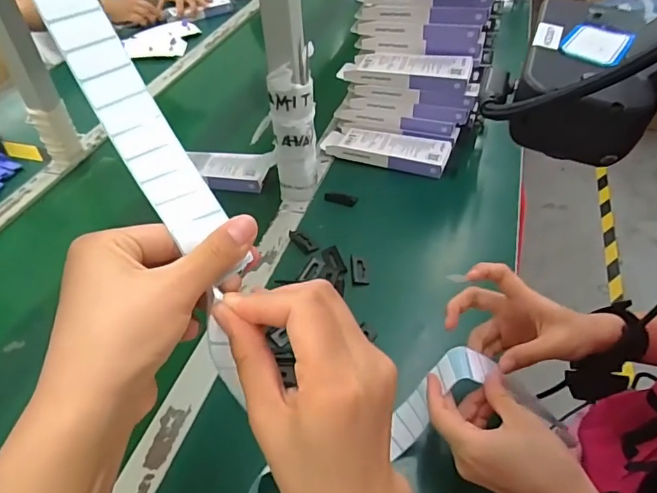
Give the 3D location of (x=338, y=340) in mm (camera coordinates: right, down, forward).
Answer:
(4, 40, 208)

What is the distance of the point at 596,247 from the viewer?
1699 mm

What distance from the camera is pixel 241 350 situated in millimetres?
231

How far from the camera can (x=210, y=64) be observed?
5.369 feet

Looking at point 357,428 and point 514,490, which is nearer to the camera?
point 357,428

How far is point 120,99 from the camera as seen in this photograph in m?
0.28

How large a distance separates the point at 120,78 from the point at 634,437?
54.5cm

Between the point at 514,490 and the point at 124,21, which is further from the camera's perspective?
the point at 124,21

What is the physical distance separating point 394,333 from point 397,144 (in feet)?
1.19

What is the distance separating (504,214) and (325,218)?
0.26 m

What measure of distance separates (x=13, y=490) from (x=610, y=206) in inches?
81.24

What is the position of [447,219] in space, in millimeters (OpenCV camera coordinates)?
(172, -39, 714)

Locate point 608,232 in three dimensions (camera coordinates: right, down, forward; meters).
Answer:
(1.017, -0.052, 1.805)

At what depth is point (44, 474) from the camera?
178 millimetres

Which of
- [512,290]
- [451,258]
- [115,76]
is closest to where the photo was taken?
[115,76]

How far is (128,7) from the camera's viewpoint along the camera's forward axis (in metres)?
1.28

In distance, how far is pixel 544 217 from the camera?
188.6 cm

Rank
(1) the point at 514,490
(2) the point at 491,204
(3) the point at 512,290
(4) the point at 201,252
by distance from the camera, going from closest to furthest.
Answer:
(4) the point at 201,252
(1) the point at 514,490
(3) the point at 512,290
(2) the point at 491,204

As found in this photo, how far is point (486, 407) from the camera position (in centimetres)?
42.2

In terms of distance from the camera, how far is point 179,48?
1210mm

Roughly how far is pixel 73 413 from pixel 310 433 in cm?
9.2

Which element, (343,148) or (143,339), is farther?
(343,148)

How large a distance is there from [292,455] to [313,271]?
0.43 metres
